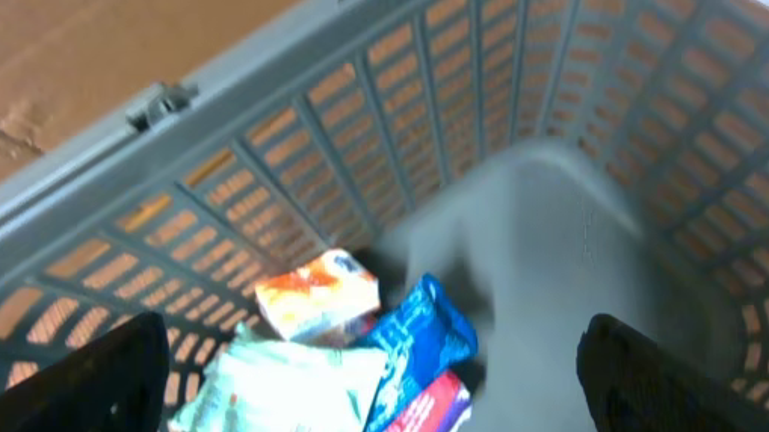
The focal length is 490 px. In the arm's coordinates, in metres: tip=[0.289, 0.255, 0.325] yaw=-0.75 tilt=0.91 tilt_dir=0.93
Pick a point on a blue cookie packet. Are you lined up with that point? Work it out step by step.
Blue cookie packet: at (425, 337)
Going straight down, the gripper lands at: (422, 385)
Gap right in the image ≈ 0.003 m
Gap up in the image ≈ 0.027 m
Image right, in the arm's axes = (cos(yaw), sin(yaw)) = (cos(-0.75), sin(-0.75)) = (0.732, -0.682)
Image up, in the arm's axes = (-sin(yaw), cos(yaw)) = (0.682, 0.732)
Move = gap right * image right + gap up * image up = 0.003 * (0.732, -0.682) + 0.027 * (0.682, 0.732) = (0.021, 0.018) m
New position = tip + move = (0.289, 0.255) + (0.021, 0.018) = (0.310, 0.273) m
Length of the move = sqrt(0.021^2 + 0.018^2) = 0.028 m
Lined up (within 0.02 m)? 0.028 >= 0.02, so no
